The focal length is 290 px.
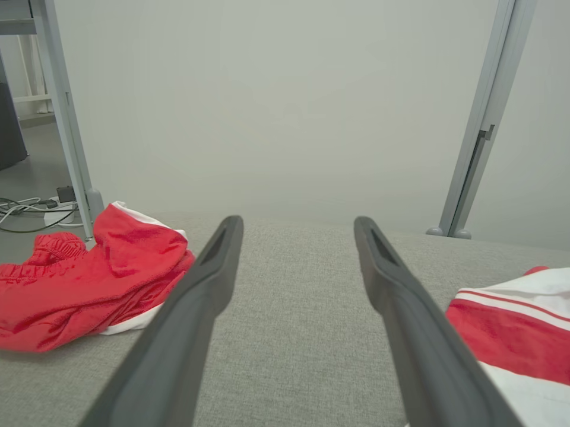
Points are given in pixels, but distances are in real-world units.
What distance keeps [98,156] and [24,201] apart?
79.9cm

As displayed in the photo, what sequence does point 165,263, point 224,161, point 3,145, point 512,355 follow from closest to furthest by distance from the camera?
point 512,355 < point 165,263 < point 224,161 < point 3,145

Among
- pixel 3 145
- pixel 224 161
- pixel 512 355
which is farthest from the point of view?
pixel 3 145

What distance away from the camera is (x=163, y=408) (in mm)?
55

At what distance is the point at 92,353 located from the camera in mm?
245

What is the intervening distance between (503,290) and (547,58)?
557 millimetres

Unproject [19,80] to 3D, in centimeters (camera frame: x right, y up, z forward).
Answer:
(-241.2, 120.6, 267.0)

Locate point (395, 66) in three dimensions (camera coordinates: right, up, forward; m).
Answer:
(0.231, 0.308, 0.586)

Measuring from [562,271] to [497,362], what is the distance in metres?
0.12

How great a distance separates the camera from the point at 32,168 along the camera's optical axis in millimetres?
1761

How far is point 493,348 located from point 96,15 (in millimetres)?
940

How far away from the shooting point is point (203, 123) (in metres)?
0.73

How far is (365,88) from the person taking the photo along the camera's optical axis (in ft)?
2.02

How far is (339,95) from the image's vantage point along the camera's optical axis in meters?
0.63

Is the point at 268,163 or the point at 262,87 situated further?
the point at 268,163

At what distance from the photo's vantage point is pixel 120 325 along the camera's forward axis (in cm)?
25.8

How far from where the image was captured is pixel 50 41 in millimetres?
730

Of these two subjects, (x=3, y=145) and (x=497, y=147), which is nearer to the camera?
(x=497, y=147)

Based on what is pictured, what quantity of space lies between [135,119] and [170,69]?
0.550 ft

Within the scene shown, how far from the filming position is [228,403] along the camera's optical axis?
20.8 cm

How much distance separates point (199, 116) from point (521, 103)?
0.72m

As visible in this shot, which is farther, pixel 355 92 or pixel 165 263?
pixel 355 92

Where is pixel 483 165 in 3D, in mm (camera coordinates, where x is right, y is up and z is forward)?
(455, 110, 631)
